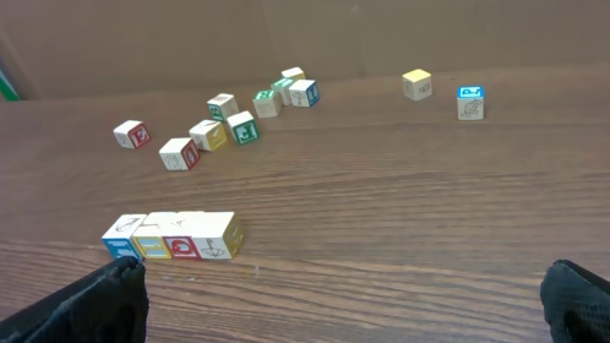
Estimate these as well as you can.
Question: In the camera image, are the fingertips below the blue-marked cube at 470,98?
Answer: yes

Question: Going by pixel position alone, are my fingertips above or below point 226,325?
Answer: above

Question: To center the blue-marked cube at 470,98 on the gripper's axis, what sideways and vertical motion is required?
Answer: right: 13.3 cm; down: 8.4 cm

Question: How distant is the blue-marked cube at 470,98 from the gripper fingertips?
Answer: 39.7 cm

